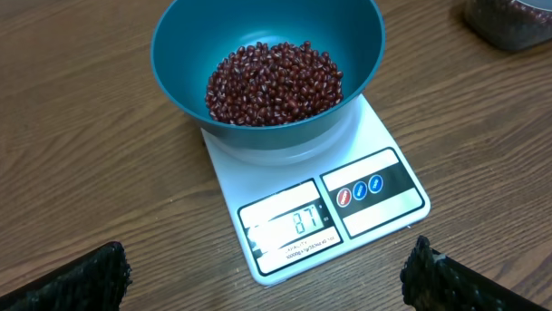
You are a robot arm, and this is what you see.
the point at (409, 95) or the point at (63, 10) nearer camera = point at (409, 95)
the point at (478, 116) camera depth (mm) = 281
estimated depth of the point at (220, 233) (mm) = 248
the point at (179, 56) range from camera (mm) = 241
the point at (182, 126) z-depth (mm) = 300
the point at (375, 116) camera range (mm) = 264
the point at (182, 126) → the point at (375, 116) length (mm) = 188
